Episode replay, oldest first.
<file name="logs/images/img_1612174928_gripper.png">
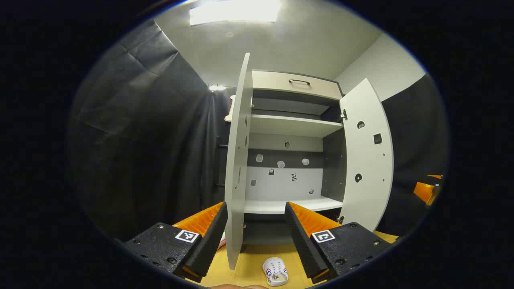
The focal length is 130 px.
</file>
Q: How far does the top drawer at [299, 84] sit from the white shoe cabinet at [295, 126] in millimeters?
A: 269 millimeters
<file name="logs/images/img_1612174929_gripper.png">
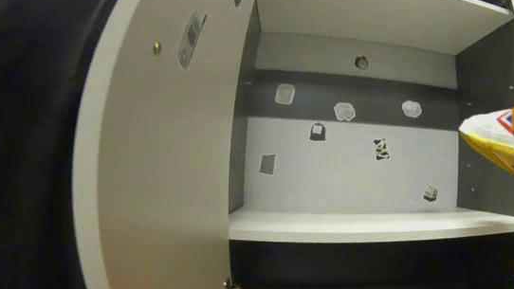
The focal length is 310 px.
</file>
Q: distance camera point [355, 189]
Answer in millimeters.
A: 649 millimeters
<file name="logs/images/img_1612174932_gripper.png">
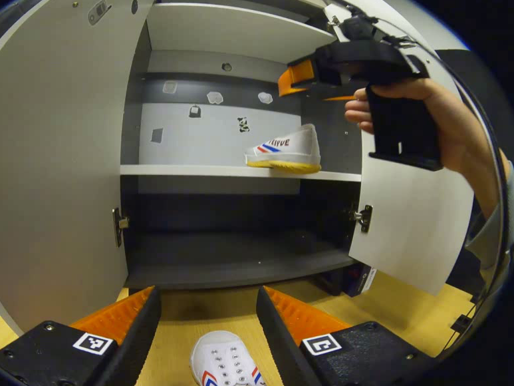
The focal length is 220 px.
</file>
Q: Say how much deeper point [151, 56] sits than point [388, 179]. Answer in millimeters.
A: 136 millimeters
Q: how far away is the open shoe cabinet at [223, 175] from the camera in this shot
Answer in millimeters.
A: 312 millimeters
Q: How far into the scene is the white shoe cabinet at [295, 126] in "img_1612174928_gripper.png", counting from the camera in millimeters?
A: 648 millimeters
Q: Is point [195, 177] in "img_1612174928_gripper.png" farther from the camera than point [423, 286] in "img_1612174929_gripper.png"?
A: Yes
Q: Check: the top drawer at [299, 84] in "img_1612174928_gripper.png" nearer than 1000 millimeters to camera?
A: Yes
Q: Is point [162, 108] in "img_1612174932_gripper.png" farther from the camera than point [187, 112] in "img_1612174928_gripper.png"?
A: No
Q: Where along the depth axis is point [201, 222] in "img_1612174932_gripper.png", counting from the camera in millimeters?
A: 555 millimeters
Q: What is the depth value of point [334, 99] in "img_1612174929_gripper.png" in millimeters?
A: 672 millimeters
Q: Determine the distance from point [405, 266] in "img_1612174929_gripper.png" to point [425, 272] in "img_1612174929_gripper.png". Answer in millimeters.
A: 56 millimeters
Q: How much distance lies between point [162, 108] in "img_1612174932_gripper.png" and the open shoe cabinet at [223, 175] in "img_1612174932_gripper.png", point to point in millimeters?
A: 398 millimeters
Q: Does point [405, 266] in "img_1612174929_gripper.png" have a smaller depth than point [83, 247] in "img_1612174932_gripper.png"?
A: No
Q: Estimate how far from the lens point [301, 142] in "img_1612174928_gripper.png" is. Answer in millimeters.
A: 805 millimeters
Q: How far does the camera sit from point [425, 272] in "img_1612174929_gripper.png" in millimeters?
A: 541 millimeters
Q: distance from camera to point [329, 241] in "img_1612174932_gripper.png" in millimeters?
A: 508 millimeters
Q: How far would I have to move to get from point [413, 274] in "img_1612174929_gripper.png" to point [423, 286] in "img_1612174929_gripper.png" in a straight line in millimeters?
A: 71 millimeters
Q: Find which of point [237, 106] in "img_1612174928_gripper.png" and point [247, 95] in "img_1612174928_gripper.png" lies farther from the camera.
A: Point [247, 95] in "img_1612174928_gripper.png"
